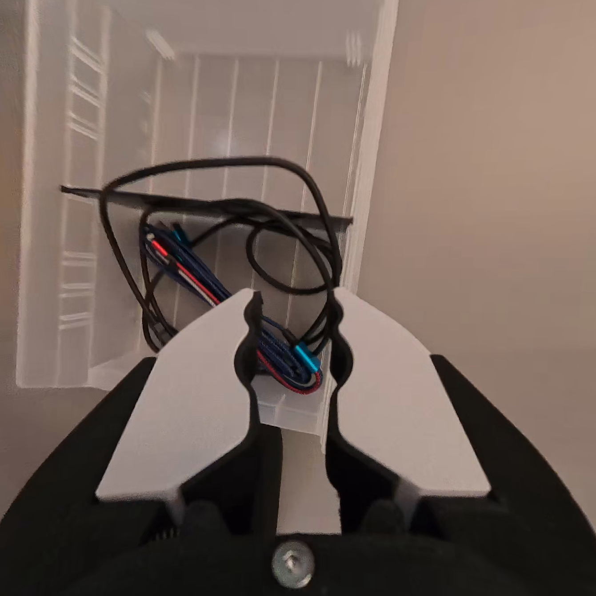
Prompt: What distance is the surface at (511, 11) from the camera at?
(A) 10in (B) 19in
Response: (A)

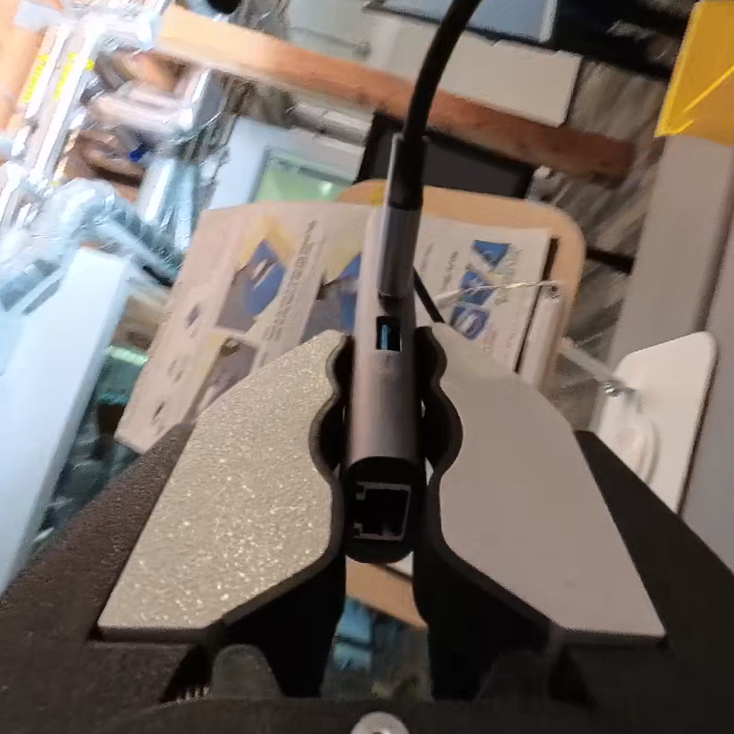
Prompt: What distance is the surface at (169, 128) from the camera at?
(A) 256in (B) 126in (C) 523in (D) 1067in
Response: (B)

